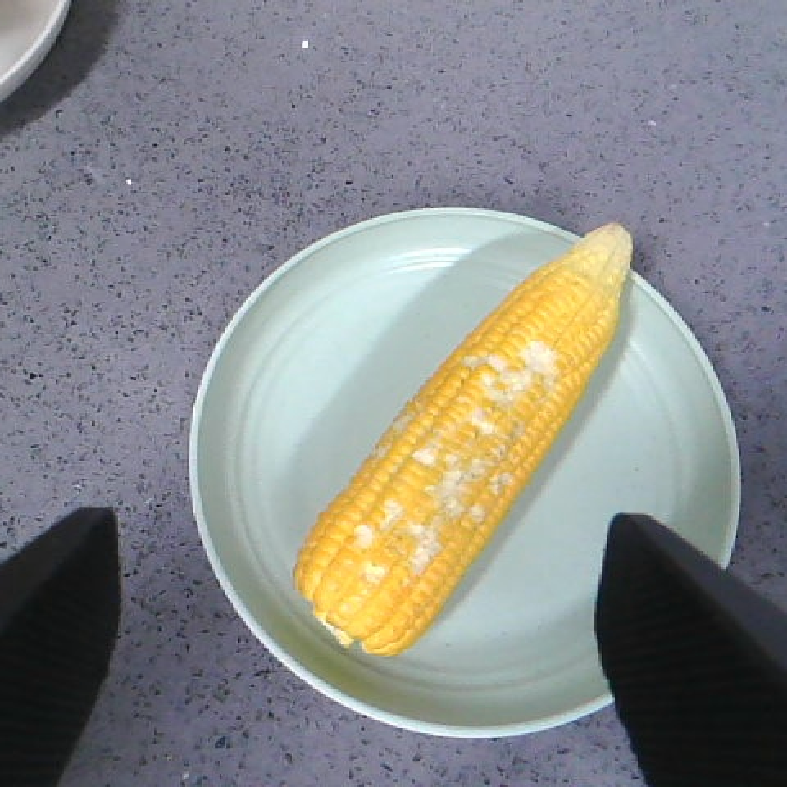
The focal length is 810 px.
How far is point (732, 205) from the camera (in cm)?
35.9
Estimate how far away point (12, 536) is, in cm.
29.9
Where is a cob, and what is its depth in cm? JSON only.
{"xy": [466, 451], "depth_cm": 25.7}
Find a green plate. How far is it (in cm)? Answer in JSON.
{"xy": [320, 363], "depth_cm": 31.7}
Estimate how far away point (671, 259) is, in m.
0.349
